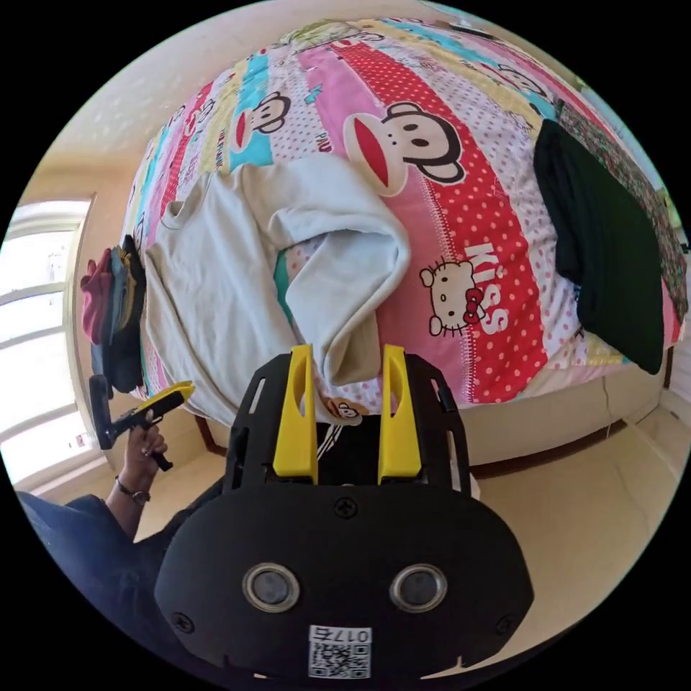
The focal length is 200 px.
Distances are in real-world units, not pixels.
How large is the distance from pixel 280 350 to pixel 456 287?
0.24m

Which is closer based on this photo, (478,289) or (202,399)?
(478,289)

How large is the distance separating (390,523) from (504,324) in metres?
0.24

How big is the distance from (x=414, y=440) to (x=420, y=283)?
0.624 ft

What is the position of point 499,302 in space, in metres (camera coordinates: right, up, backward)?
(0.175, 0.057, -0.187)

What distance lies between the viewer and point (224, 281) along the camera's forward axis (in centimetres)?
28.6

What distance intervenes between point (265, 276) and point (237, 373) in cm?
16.4

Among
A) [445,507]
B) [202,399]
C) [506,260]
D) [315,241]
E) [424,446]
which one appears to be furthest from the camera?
[202,399]

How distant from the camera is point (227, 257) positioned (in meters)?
0.27

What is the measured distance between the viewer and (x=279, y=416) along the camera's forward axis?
7.5 cm

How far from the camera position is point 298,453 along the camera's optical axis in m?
0.06

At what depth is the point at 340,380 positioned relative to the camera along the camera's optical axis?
216mm

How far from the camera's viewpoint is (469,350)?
201 millimetres

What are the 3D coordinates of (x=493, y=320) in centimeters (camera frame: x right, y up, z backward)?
(16.6, 3.6, -18.9)

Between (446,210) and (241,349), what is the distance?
0.35m

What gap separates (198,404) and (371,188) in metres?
0.51

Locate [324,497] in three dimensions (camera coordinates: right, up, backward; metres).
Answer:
(-0.006, -0.039, -0.046)

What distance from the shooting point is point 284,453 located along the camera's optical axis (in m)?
0.06

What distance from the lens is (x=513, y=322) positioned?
18.4 cm

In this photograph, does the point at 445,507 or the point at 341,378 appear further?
the point at 341,378

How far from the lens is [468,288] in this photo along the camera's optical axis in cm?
19.6

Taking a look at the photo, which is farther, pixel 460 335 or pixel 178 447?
pixel 178 447

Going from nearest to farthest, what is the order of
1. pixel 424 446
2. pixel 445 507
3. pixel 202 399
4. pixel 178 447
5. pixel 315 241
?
pixel 445 507 < pixel 424 446 < pixel 315 241 < pixel 202 399 < pixel 178 447
